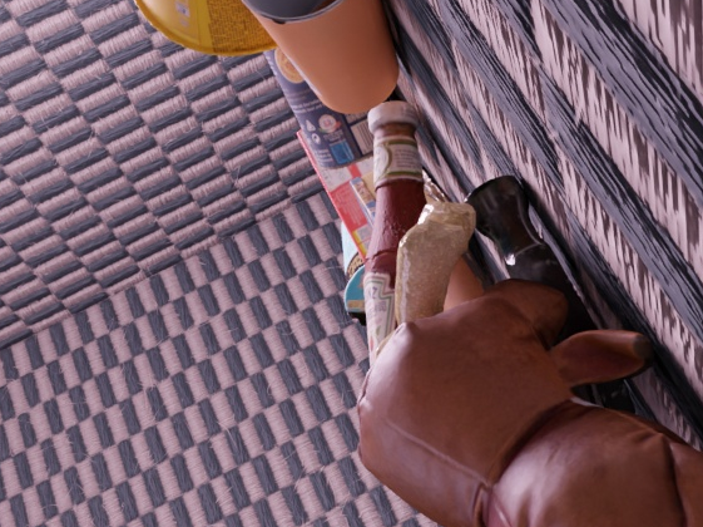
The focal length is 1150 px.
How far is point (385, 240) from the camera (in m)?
0.745
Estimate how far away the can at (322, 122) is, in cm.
86.2
